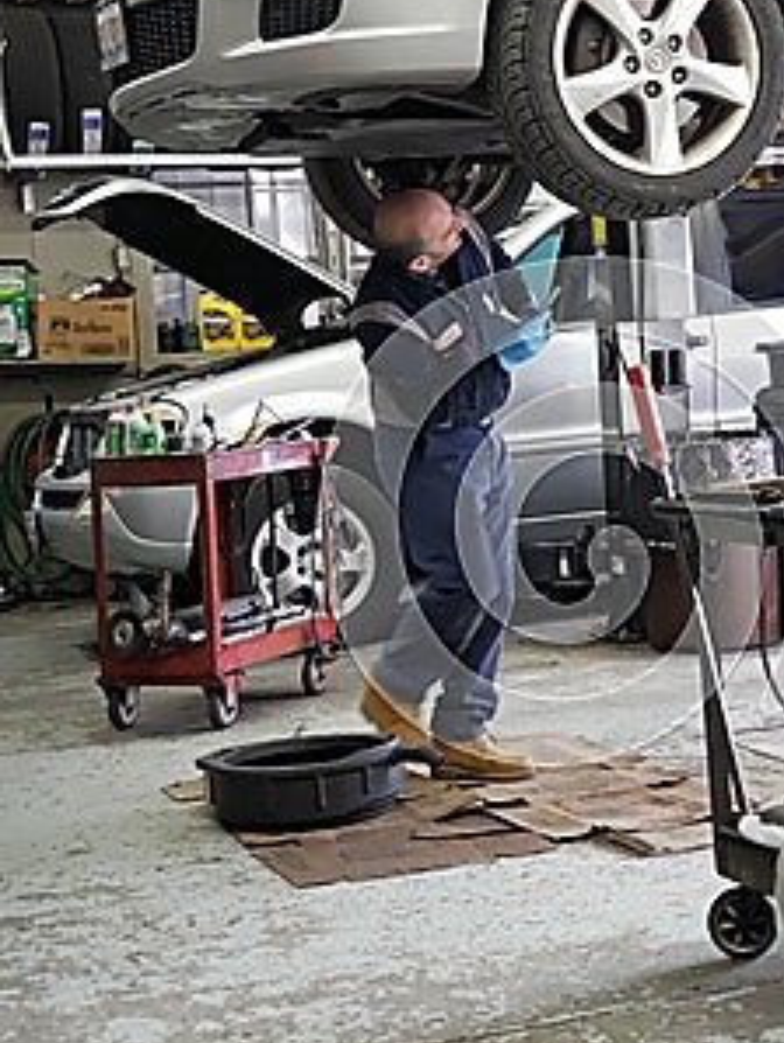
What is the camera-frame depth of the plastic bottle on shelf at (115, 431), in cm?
584.4
